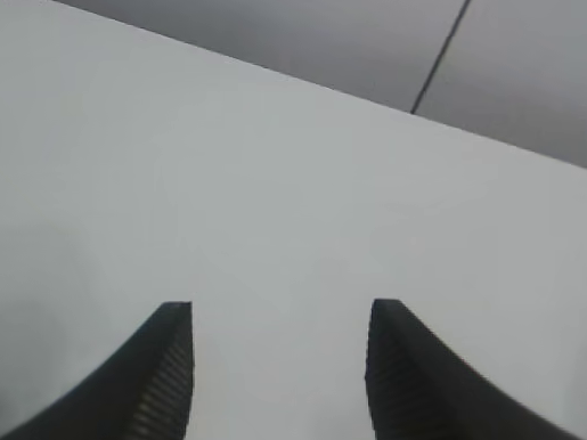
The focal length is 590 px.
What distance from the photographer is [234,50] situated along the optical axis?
0.500m

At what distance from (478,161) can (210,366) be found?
0.843 ft

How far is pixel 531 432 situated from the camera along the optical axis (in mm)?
73

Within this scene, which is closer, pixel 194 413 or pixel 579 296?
pixel 194 413

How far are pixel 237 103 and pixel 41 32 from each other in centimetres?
13.0

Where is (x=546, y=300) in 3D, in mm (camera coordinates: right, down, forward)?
(149, 47, 348)

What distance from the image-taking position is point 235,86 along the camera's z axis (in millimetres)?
385

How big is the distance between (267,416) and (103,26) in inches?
10.81

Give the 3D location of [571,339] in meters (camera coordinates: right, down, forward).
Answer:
(0.157, 0.067, 0.334)

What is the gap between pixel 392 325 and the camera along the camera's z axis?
0.104 m

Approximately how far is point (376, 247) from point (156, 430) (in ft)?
0.832

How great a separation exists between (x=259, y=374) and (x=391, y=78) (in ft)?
1.056

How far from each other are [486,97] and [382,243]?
0.233 meters

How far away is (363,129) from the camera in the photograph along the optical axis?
40.3 cm

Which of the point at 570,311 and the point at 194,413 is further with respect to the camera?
the point at 570,311

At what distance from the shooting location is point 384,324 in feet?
0.348

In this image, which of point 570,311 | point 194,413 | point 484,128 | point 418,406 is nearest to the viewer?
point 418,406

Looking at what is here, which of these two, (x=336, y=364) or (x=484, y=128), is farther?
(x=484, y=128)

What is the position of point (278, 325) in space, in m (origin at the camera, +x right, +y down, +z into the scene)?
(-0.007, 0.051, 0.284)

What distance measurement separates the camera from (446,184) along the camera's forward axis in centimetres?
39.2

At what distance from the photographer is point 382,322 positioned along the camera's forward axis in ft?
0.353

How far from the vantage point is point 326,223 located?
0.335m

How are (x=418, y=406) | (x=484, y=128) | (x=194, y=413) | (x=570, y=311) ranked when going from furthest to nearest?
1. (x=484, y=128)
2. (x=570, y=311)
3. (x=194, y=413)
4. (x=418, y=406)
